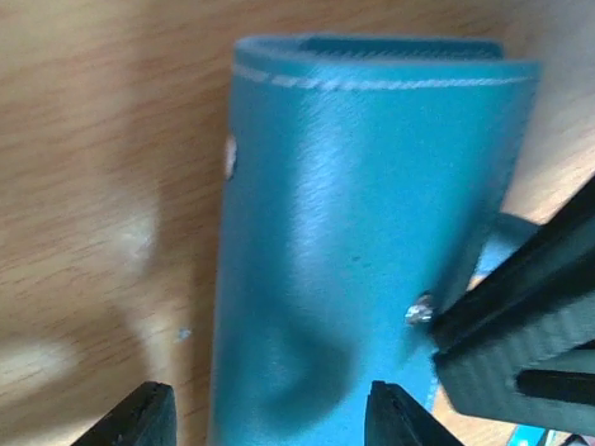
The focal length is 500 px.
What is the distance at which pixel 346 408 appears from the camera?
107 mm

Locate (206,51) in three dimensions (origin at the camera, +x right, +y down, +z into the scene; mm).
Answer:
(-14, -27, 78)

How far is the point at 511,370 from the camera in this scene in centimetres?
10.1

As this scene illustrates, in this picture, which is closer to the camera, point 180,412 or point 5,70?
point 5,70

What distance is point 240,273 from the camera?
0.273 ft

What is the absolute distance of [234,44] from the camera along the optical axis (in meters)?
0.08

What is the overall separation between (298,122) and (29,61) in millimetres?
37

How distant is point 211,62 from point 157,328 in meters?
0.05

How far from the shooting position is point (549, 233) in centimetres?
10.5

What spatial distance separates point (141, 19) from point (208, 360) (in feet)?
0.22

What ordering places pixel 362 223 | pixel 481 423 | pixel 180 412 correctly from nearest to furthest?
1. pixel 362 223
2. pixel 180 412
3. pixel 481 423

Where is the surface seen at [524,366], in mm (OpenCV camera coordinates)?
(45, 29, 100)

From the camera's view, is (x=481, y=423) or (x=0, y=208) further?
(x=481, y=423)

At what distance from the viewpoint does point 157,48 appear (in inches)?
2.88

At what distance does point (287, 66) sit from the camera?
0.07 meters

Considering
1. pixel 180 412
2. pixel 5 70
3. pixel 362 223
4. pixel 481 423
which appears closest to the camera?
pixel 5 70

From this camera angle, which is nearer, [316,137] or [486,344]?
[316,137]

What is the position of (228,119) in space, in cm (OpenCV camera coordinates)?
(-1.2, -1.8, 8.4)

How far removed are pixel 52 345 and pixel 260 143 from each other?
0.162 ft

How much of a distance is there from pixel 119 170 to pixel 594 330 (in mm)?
86

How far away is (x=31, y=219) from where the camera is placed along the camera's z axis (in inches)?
2.83

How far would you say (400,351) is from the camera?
4.35 inches

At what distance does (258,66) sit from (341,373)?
0.06 meters
